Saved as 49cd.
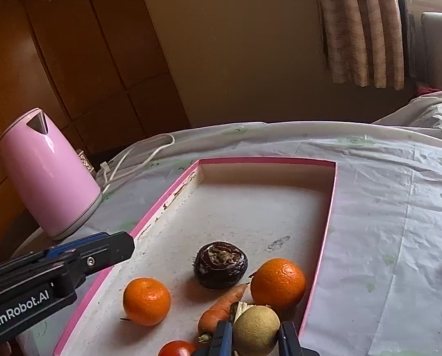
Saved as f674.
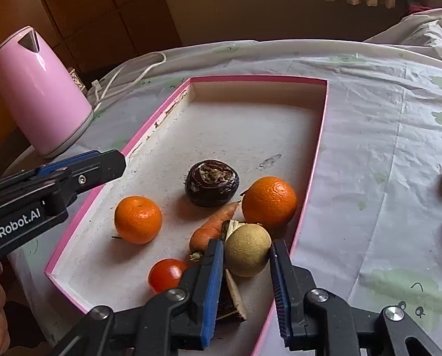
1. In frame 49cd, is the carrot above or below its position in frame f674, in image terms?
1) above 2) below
2
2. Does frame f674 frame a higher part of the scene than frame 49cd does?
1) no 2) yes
1
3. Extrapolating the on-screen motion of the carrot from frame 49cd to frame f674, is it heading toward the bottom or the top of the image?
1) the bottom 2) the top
2
